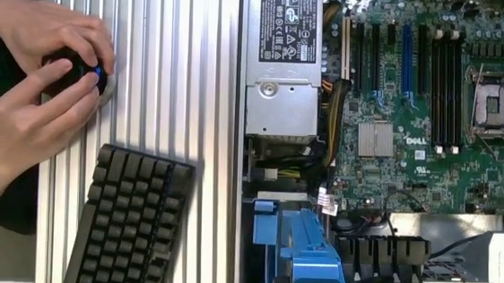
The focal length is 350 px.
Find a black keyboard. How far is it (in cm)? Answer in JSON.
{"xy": [116, 260], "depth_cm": 43.7}
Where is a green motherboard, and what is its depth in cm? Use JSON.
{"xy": [448, 113], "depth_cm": 45.2}
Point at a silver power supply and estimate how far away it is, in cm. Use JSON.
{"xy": [285, 57], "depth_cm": 31.0}
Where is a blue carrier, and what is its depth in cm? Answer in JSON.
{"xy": [316, 278], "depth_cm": 11.4}
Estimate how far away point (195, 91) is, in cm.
48.2
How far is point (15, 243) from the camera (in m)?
0.80
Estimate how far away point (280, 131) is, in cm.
30.9
